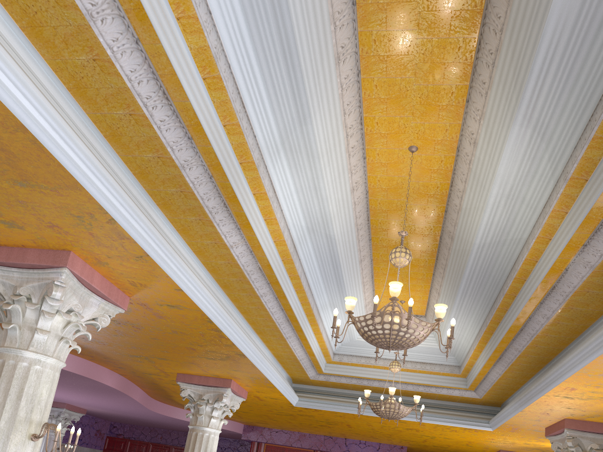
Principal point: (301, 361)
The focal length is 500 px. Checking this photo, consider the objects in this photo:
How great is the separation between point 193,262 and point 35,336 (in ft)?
5.83

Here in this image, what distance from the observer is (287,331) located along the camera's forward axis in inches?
302

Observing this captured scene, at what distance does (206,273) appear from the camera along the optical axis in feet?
19.2

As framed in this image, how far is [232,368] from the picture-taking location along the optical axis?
7988 millimetres

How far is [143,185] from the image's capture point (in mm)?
4227

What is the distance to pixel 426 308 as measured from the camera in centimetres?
878

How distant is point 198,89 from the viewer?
338 centimetres

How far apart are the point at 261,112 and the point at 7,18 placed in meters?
1.77

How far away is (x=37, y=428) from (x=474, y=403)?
8.28m

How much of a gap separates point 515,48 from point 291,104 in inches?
64.1

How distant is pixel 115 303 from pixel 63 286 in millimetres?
752

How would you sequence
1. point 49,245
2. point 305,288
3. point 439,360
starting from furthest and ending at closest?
point 439,360
point 305,288
point 49,245

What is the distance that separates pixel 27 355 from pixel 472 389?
770 cm

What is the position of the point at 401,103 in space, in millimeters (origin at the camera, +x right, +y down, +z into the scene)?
(876, -2268, 4427)

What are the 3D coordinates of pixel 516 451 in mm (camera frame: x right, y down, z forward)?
(5208, 2190, 12236)

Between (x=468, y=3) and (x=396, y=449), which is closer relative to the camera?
(x=468, y=3)

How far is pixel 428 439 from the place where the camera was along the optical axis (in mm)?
12582

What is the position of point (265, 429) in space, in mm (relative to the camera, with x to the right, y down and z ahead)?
(-1115, 2089, 15523)

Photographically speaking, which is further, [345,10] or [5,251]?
[5,251]

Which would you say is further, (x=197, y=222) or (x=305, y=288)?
(x=305, y=288)

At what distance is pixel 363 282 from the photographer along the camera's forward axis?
25.4ft

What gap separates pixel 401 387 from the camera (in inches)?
397

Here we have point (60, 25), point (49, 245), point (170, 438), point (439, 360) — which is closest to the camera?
point (60, 25)
